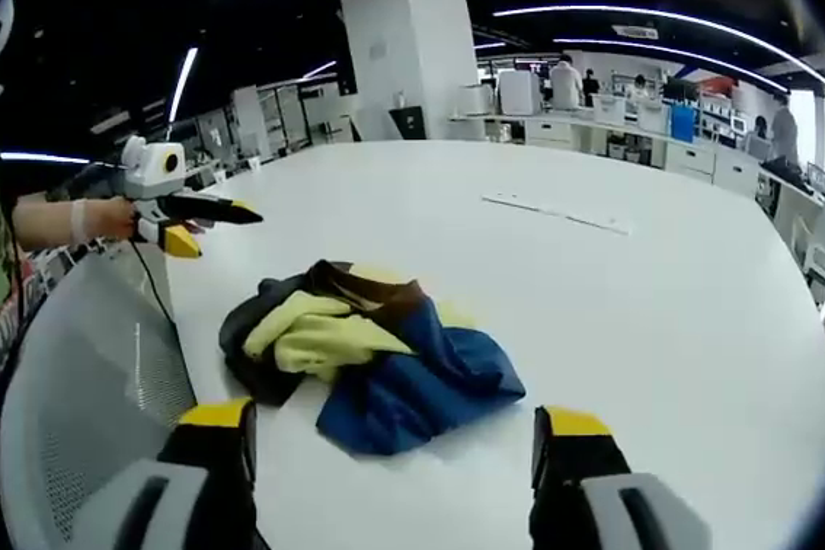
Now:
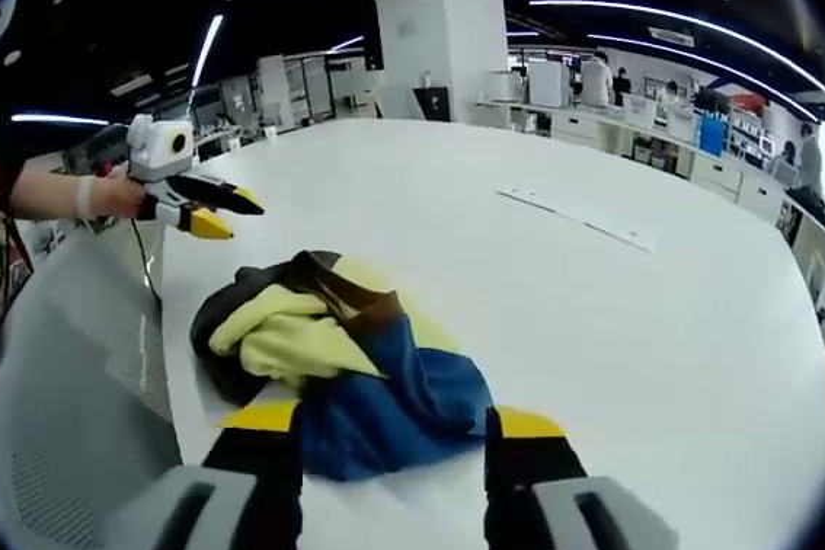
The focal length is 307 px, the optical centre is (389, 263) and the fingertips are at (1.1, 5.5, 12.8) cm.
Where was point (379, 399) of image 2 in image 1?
[415, 373]
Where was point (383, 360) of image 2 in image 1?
[414, 339]
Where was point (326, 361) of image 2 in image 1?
[363, 346]
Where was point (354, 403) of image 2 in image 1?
[393, 380]
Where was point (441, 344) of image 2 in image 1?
[459, 322]
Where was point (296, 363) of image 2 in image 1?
[334, 352]
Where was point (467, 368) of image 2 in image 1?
[485, 341]
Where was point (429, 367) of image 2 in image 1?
[455, 340]
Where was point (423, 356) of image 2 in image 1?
[447, 332]
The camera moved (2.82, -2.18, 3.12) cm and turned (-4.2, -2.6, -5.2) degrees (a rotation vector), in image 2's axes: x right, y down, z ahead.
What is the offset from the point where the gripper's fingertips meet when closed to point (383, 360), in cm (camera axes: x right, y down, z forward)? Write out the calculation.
Match in image 1: (414, 339)
Lens distortion: small
With the camera's turn undone = (414, 339) rotated by (4.2, 2.6, 5.2) degrees = (422, 318)
Parallax in y = 318 − 360 = -42 px
Pixels from centre = 318 − 263 = 55 px
Depth = (focal length × move down − pixels from centre × move ahead) ÷ parallax = (307 × (-2.18) − 55 × 3.12) ÷ (-42) = (-669.26 − 171.6) ÷ (-42) = -840.86 ÷ (-42) = 20.0 cm
Right of the camera ≈ -0.4 cm
Down from the camera ≈ 6.5 cm
From the fingertips = (right, down, depth) − fingertips = (-0.4, 6.5, 20.0) − (1.1, 5.5, 12.8) = (-1.5, 1.0, 7.2) cm
Between the fingers? no
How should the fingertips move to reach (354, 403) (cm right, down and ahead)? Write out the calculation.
Match in image 1: (393, 380)
Lens distortion: too large to triangulate
Estimated depth ≈ 17.7 cm
Right of the camera ≈ -2.2 cm
Down from the camera ≈ 8.8 cm
From the fingertips = (right, down, depth) − fingertips = (-2.2, 8.8, 17.7) − (1.1, 5.5, 12.8) = (-3.3, 3.3, 4.9) cm
Between the fingers? no
